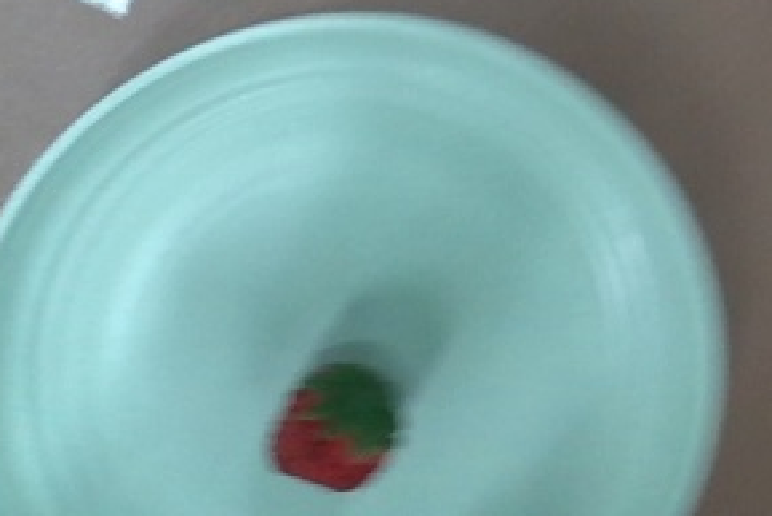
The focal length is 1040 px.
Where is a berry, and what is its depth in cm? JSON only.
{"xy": [340, 423], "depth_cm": 26.2}
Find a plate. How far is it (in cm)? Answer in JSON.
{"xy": [121, 244], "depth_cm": 26.6}
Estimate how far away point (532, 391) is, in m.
0.29
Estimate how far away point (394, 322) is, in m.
0.28
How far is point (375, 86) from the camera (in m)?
0.27
